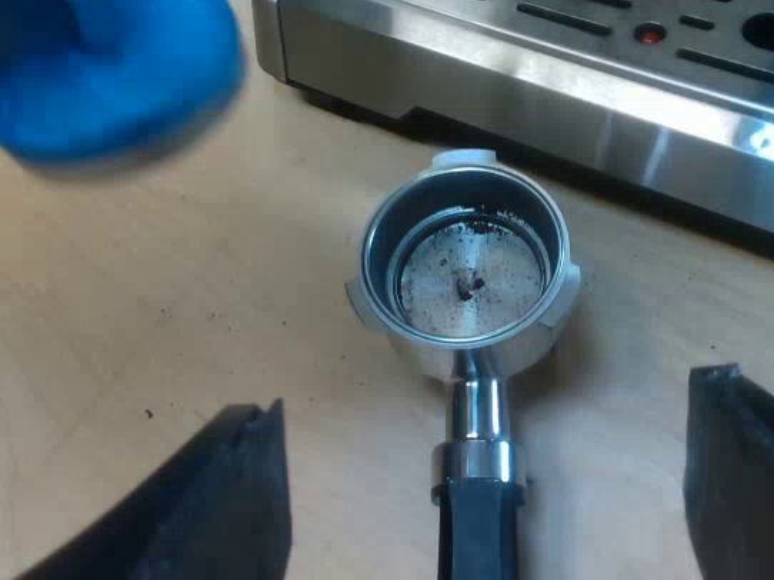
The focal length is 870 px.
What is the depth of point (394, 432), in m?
0.282
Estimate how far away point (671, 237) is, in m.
0.315
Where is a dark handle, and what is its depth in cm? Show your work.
Position in the image: (477, 543)
Edge pixels: (440, 529), (516, 529)
Size in the image = 516 - 440 = 76 px
True size ≈ 2.0 cm
Distance from the camera = focal length × true size / size in the image = 870 × 2.0 / 76 = 22.9 cm
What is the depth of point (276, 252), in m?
0.332
